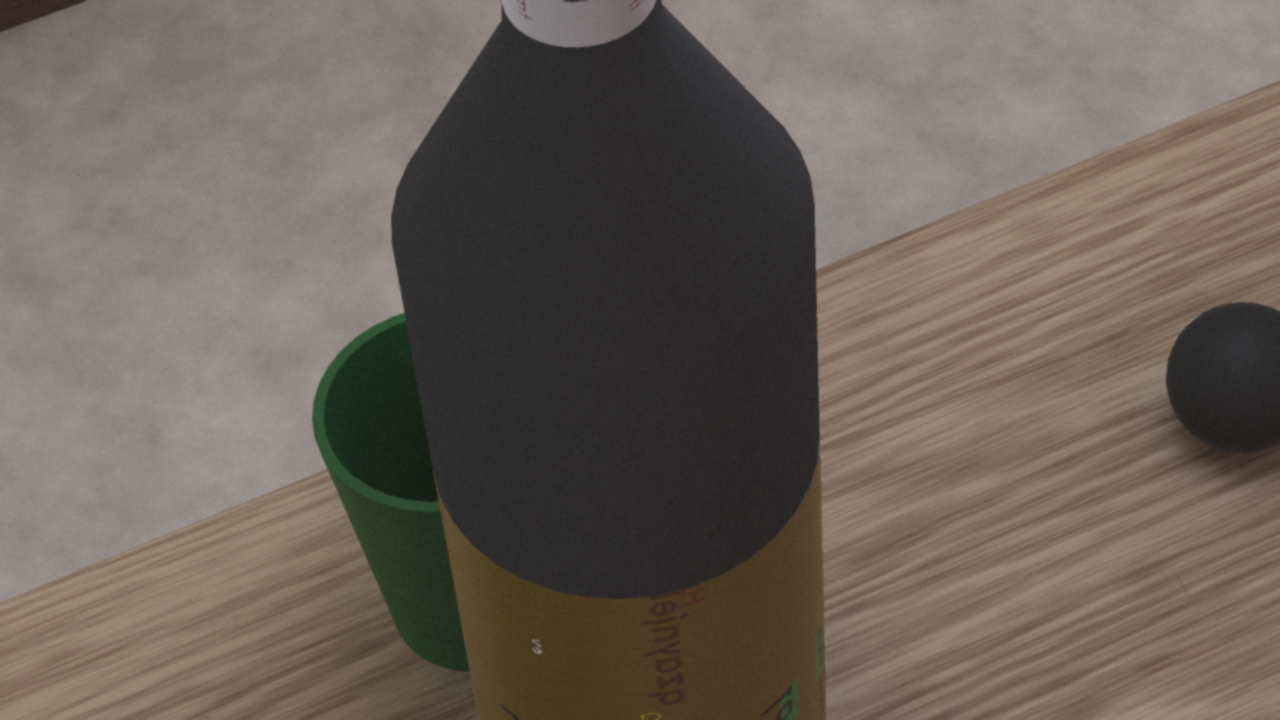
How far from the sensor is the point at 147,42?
2.331 m

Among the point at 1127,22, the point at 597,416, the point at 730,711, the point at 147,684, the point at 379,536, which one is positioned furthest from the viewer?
the point at 1127,22

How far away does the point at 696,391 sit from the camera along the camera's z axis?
61.8cm

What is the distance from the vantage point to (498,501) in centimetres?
65.4

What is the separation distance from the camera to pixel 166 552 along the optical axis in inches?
34.47

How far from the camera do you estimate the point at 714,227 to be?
0.604 meters

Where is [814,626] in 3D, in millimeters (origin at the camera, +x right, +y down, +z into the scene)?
(41, 63, 728)

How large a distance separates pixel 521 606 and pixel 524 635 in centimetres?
1.2

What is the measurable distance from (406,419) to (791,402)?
0.206 meters

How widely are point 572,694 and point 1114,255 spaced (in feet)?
0.965

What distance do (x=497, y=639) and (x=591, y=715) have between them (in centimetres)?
2.8

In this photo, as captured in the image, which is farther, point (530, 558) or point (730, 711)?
point (730, 711)

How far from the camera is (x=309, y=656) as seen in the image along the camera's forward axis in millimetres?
850

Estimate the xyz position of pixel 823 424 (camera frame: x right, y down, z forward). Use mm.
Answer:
(53, 19, 891)

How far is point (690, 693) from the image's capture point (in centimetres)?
70.0

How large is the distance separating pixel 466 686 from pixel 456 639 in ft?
0.063

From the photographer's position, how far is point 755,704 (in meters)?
0.717

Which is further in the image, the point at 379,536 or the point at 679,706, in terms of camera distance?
the point at 379,536

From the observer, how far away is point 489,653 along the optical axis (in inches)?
28.09

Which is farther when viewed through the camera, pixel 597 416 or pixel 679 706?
pixel 679 706

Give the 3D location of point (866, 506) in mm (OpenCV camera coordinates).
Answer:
(64, 42, 871)

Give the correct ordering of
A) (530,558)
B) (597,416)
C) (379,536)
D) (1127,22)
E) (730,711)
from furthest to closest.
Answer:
(1127,22) > (379,536) > (730,711) > (530,558) > (597,416)

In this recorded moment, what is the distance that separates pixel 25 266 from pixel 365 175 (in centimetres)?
25.2
